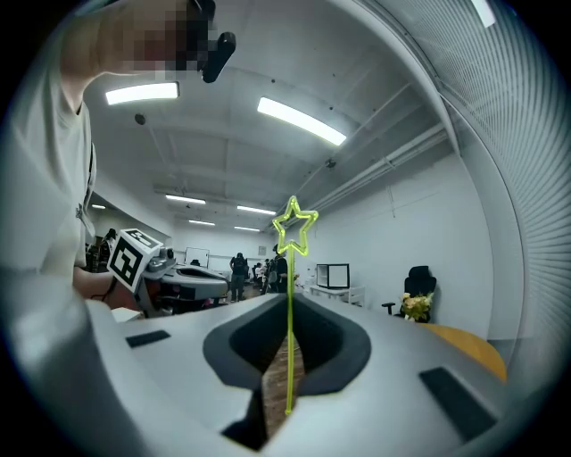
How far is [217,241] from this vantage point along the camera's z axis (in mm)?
6252

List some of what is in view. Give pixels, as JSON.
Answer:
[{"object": "star stick", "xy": [289, 330]}]

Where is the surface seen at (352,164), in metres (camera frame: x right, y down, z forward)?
(1.472, -1.430, 2.755)

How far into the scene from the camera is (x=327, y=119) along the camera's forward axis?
6.738 feet

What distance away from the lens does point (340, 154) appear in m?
2.631

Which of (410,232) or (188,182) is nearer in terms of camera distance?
(410,232)

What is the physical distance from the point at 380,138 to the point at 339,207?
1920 millimetres

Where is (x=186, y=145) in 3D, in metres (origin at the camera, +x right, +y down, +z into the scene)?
(-2.572, -2.039, 2.593)

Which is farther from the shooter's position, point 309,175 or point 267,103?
point 309,175

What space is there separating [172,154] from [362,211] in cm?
511.3

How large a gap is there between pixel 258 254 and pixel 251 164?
4.397 metres

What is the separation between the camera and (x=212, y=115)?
1.953 m

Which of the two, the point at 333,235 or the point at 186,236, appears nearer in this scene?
the point at 333,235

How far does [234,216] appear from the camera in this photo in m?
6.381

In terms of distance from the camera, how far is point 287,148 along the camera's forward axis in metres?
2.819

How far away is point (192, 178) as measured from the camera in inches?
149.91

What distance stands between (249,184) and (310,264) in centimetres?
321.9

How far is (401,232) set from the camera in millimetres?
1902
